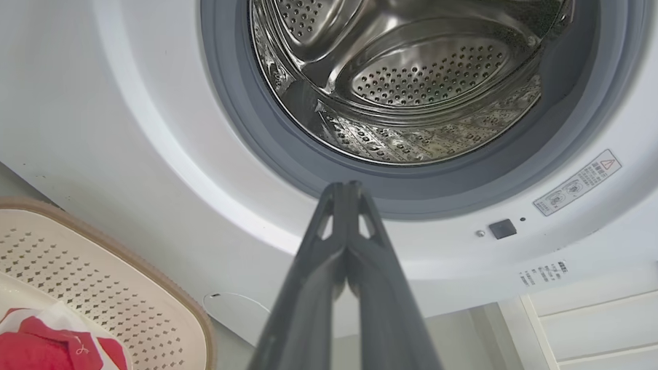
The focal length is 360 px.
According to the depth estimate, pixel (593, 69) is 25.1 centimetres from the camera.
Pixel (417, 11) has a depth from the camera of 59.8 centimetres.
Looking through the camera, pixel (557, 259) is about 35.6 centimetres away.
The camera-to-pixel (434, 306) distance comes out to 44.4 centimetres.
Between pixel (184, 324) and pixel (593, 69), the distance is 48.6 centimetres.
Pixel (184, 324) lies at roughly 43.9 centimetres from the camera.
